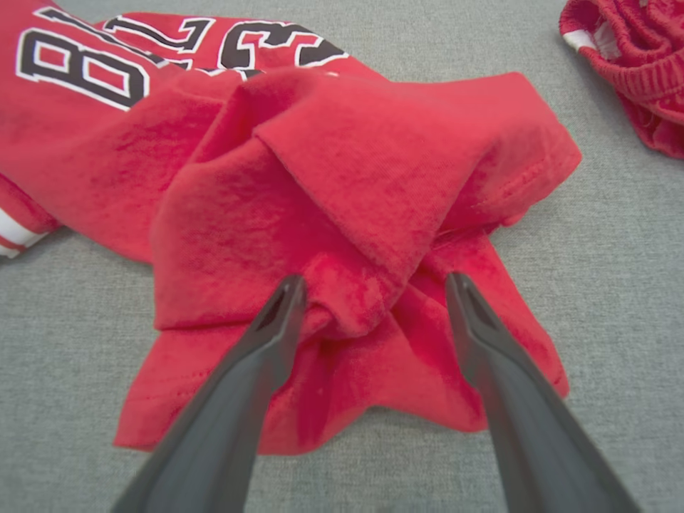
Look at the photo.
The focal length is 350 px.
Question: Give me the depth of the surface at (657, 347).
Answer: About 13.2 centimetres

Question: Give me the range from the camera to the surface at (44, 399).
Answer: About 14.4 centimetres

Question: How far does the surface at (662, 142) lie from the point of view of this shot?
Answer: About 16.7 centimetres

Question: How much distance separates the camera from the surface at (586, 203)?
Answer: About 16.0 centimetres

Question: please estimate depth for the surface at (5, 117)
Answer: About 15.0 centimetres

